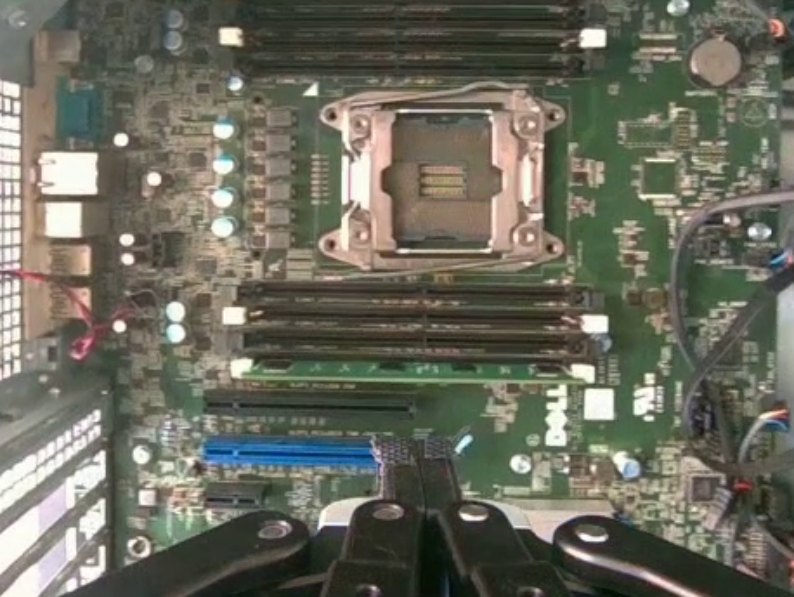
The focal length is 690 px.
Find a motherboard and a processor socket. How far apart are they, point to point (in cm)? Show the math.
Motherboard: pixel (396, 195), depth ≈ 29.4 cm
Processor socket: pixel (442, 169), depth ≈ 29.3 cm
Offset across the image ≈ 2.3 cm
Depth offset = 29.4 - 29.3 = 0.1 cm
Total distance = sqrt(offset across the image^2 + depth offset^2) = sqrt(2.3^2 + 0.1^2) = 2.3 cm
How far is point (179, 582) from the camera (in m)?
0.083
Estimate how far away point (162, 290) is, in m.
0.302
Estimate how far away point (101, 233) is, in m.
0.294
